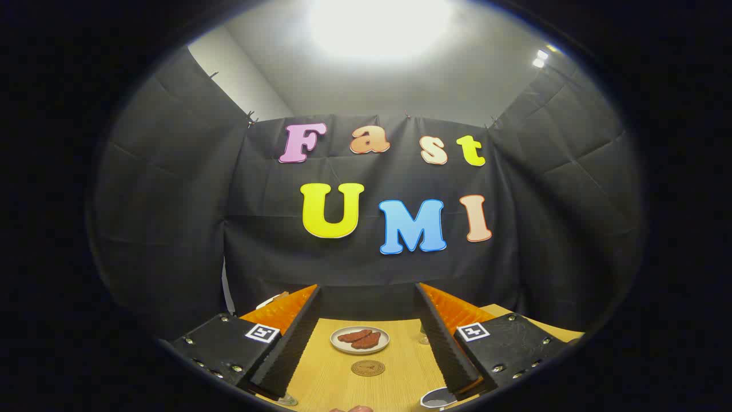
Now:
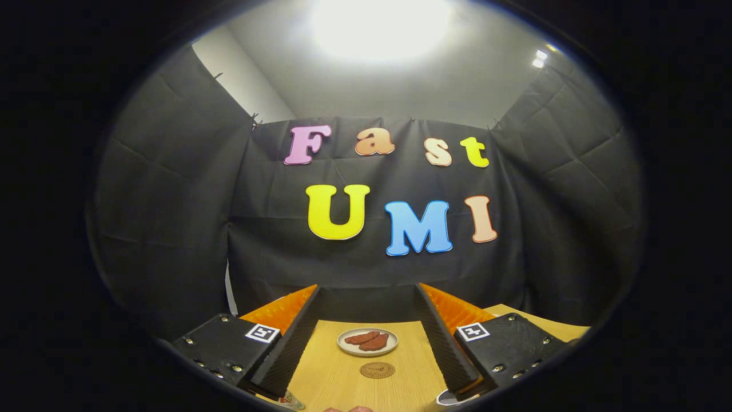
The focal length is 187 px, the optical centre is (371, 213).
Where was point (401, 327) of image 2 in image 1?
[393, 326]
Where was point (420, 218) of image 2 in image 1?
[414, 217]
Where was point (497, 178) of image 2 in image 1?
[493, 177]
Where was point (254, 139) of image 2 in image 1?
[250, 137]
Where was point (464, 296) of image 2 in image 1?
[462, 295]
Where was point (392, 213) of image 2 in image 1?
[386, 211]
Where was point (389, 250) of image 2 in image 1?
[382, 249]
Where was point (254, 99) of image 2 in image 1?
[251, 97]
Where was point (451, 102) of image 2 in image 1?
[449, 100]
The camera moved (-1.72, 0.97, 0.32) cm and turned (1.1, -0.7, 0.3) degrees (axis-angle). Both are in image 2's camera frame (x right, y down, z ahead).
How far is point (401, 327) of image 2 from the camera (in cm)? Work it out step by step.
Same point in image 1: (393, 326)
Lens distortion: too large to triangulate
Depth by eye ≈ 59.2 cm
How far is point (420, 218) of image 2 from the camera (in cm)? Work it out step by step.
Same point in image 1: (414, 217)
Lens distortion: small
Corrected for the turn = (414, 217) rotated by (-1.1, 0.7, -0.3) degrees = (416, 220)
Shift in x = 416 − 420 = -4 px, too small to triangulate
Depth by eye ≈ 87.6 cm
